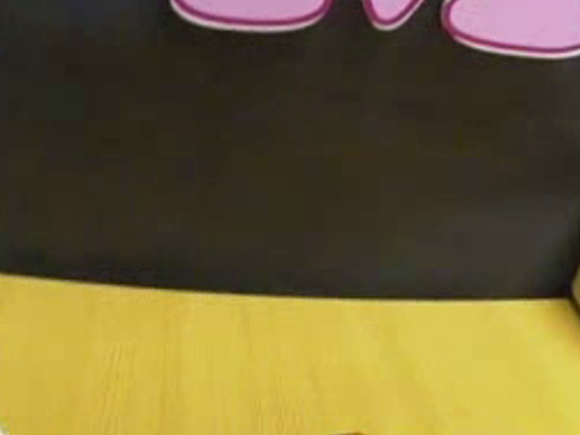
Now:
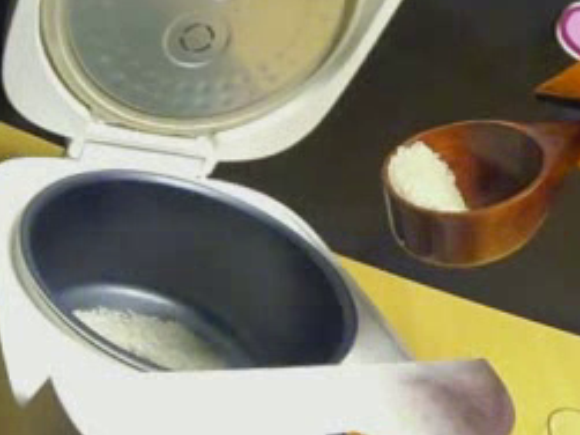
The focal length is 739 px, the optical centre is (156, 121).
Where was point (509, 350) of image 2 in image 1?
[300, 341]
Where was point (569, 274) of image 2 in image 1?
[350, 247]
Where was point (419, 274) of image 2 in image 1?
[182, 287]
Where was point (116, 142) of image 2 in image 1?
out of view
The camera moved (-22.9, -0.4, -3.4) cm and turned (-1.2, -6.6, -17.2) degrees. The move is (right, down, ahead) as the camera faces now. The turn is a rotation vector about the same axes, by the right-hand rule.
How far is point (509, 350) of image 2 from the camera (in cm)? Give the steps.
Same point in image 1: (300, 341)
Lens distortion: too large to triangulate
Depth by eye ≈ 67.9 cm
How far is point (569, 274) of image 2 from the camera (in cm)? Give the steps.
Same point in image 1: (350, 247)
Lens distortion: too large to triangulate
Depth by eye ≈ 69.3 cm
